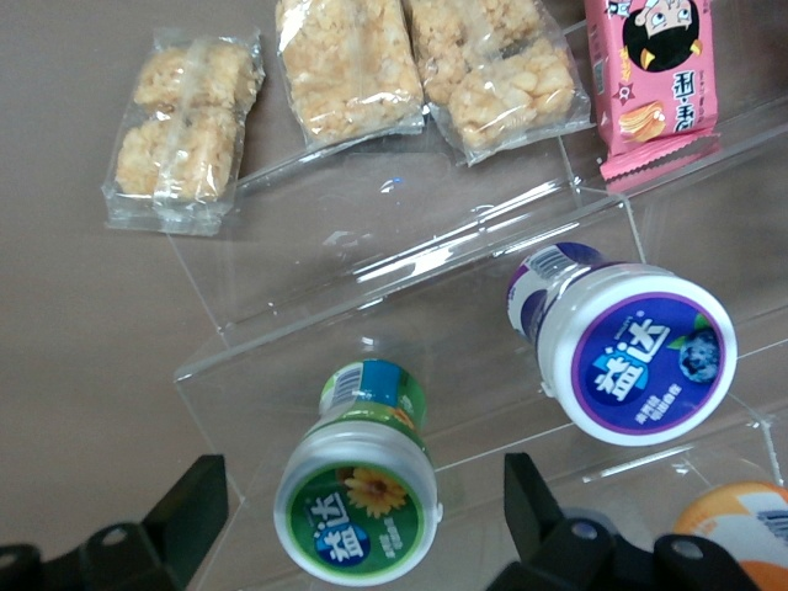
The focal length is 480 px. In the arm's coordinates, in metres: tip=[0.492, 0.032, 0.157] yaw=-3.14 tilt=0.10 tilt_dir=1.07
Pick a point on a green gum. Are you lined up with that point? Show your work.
Green gum: at (358, 502)
Going straight down, the gripper lands at: (369, 459)
Offset right in the image ≈ -0.004 m
Offset up in the image ≈ -0.014 m
Image right, in the arm's axes = (cos(yaw), sin(yaw)) = (cos(-3.14), sin(-3.14)) = (-1.000, -0.002)
Image up, in the arm's axes = (-sin(yaw), cos(yaw)) = (0.002, -1.000)
Move = offset right * image right + offset up * image up = -0.004 * (-1.000, -0.002) + (-0.014) * (0.002, -1.000) = (0.004, 0.014) m
Goal = tip + move = (0.492, 0.032) + (0.004, 0.014) = (0.496, 0.046) m
Distance to move = sqrt(0.004^2 + 0.014^2) = 0.015 m
Lined up (within 0.02 m)? 0.015 < 0.02, so yes
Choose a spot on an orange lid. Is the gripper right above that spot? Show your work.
Orange lid: at (736, 517)
Going straight down, the gripper lands at: (369, 459)
Offset right in the image ≈ 0.122 m
Offset up in the image ≈ -0.023 m
Image right, in the arm's axes = (cos(yaw), sin(yaw)) = (cos(-3.14), sin(-3.14)) = (-1.000, -0.002)
Image up, in the arm's axes = (-sin(yaw), cos(yaw)) = (0.002, -1.000)
Move = offset right * image right + offset up * image up = 0.122 * (-1.000, -0.002) + (-0.023) * (0.002, -1.000) = (-0.122, 0.023) m
Goal = tip + move = (0.492, 0.032) + (-0.122, 0.023) = (0.370, 0.055) m
Distance to move = sqrt((-0.122)^2 + 0.023^2) = 0.124 m
Lined up (within 0.02 m)? 0.124 >= 0.02, so no
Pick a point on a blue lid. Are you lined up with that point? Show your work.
Blue lid: at (637, 353)
Going straight down, the gripper lands at: (369, 459)
Offset right in the image ≈ 0.080 m
Offset up in the image ≈ 0.037 m
Image right, in the arm's axes = (cos(yaw), sin(yaw)) = (cos(-3.14), sin(-3.14)) = (-1.000, -0.002)
Image up, in the arm's axes = (-sin(yaw), cos(yaw)) = (0.002, -1.000)
Move = offset right * image right + offset up * image up = 0.080 * (-1.000, -0.002) + 0.037 * (0.002, -1.000) = (-0.080, -0.037) m
Goal = tip + move = (0.492, 0.032) + (-0.080, -0.037) = (0.412, -0.005) m
Distance to move = sqrt((-0.080)^2 + (-0.037)^2) = 0.088 m
Lined up (within 0.02 m)? 0.088 >= 0.02, so no
